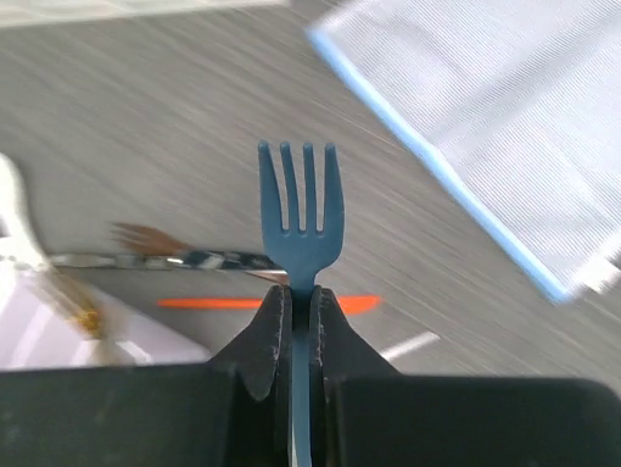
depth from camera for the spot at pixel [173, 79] 0.448m.
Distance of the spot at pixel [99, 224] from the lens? 0.426m.
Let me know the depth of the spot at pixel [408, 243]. 0.403m.
